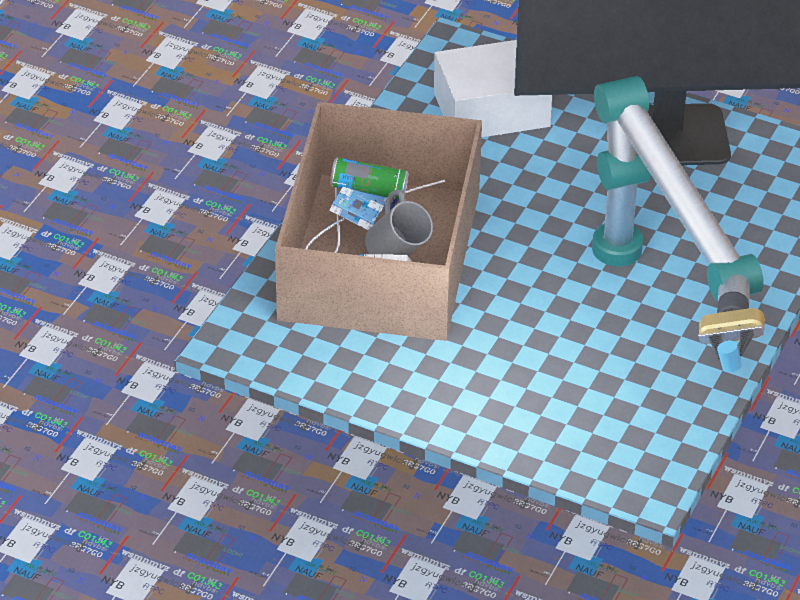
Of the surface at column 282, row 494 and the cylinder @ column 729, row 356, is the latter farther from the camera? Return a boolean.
False
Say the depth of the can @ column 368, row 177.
17.0 ft.
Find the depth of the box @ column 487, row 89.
17.8 ft.
